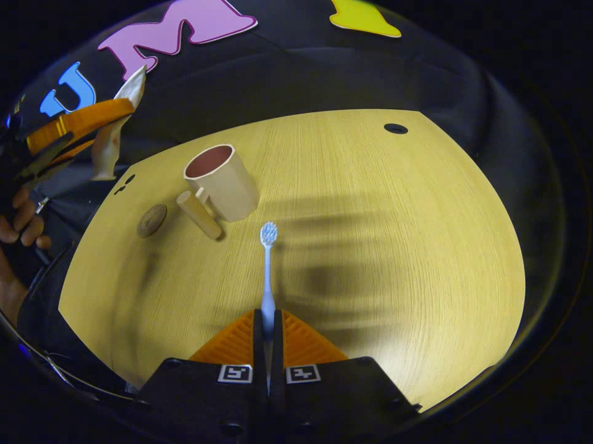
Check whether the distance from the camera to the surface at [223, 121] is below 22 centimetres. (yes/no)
No.
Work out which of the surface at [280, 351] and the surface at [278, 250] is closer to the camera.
The surface at [280, 351].
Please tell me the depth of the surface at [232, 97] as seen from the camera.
Approximately 40.1 centimetres.
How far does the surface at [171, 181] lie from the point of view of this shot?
Approximately 42.7 centimetres.
